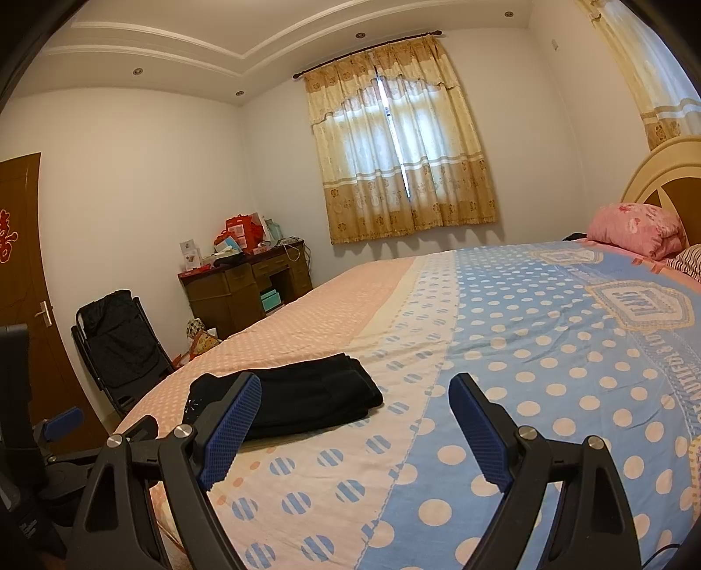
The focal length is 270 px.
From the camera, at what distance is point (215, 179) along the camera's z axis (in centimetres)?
229.6

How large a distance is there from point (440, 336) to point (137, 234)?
225.8cm

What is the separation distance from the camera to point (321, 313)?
82.6cm

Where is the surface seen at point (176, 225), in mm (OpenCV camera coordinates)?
(-1558, -675, 1932)

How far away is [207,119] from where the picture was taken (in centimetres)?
209.0

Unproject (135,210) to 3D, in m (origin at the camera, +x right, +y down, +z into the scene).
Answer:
(-1.761, -0.734, 1.542)

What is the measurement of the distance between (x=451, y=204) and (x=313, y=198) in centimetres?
133.2

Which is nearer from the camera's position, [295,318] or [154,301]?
[295,318]

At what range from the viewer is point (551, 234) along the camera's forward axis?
1.804 metres

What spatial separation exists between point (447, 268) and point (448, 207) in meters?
1.253

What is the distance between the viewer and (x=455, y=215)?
6.879ft

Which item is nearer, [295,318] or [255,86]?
[295,318]

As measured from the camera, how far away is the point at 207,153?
2.165 m

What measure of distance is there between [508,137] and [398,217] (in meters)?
1.280

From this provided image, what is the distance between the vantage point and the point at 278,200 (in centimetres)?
270.0

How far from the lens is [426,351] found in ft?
1.591

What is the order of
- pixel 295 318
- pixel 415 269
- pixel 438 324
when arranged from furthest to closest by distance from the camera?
pixel 415 269 → pixel 295 318 → pixel 438 324

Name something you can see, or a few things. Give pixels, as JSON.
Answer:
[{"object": "pants", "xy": [307, 399]}]
